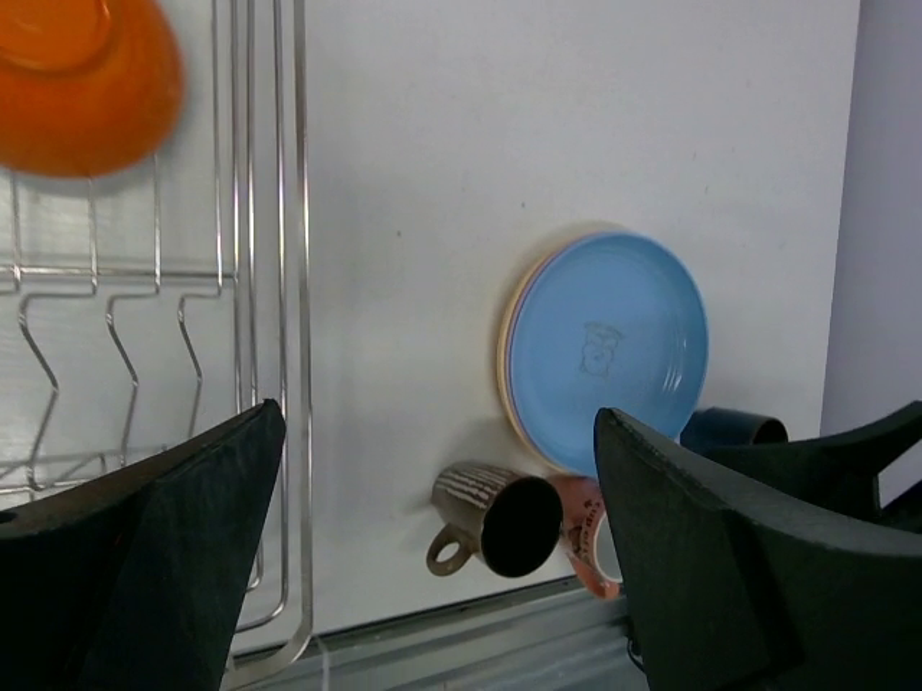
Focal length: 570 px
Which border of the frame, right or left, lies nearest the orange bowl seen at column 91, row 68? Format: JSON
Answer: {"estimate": "left"}
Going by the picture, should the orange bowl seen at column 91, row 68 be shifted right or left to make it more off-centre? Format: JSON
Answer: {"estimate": "left"}
